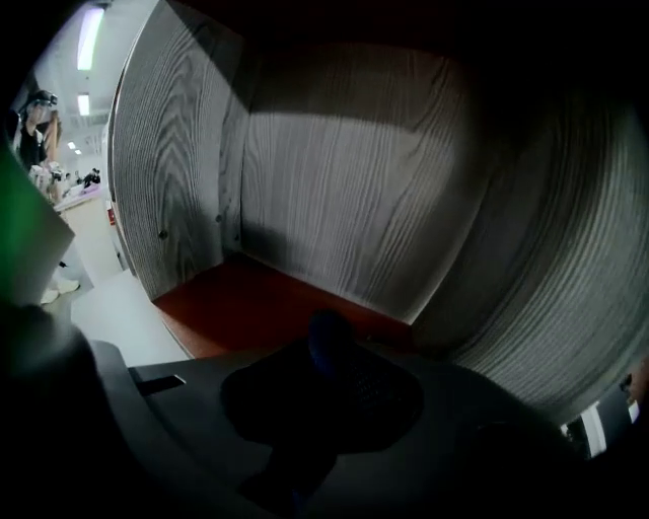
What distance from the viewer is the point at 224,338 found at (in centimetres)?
10.2

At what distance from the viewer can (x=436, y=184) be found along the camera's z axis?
0.103m

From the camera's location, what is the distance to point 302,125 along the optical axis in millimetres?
116

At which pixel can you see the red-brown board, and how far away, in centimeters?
(255, 299), 14.6 centimeters

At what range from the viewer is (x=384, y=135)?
100 millimetres

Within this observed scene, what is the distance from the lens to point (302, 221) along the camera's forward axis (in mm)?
160

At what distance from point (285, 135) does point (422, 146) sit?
0.126 metres

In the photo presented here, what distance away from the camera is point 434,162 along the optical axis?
96 millimetres

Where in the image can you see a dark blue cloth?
[327,336]

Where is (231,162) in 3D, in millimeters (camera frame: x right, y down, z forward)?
(-103, -108, 137)

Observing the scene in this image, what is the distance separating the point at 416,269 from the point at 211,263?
23.0 cm

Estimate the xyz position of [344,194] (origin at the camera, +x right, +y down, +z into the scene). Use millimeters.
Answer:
(18, -61, 134)

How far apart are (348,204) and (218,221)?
0.145 m

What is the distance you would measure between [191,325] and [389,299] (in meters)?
0.196

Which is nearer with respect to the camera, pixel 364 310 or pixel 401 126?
pixel 401 126

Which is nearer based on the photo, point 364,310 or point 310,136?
point 310,136

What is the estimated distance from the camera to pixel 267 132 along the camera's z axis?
0.128m

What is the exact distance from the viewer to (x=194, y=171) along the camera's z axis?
0.342 ft
